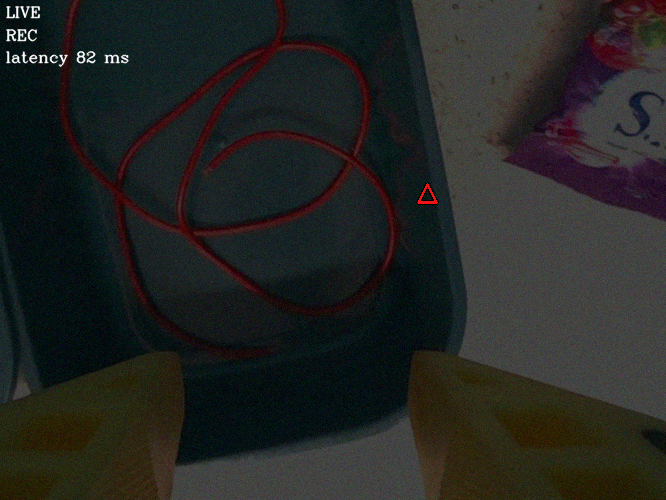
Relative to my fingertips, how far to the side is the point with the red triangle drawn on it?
2.0in right.
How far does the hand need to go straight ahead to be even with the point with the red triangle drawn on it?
Approximately 4.2in.
